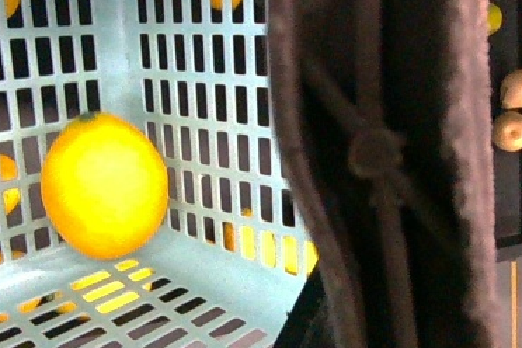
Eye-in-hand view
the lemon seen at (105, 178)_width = 7.8 centimetres
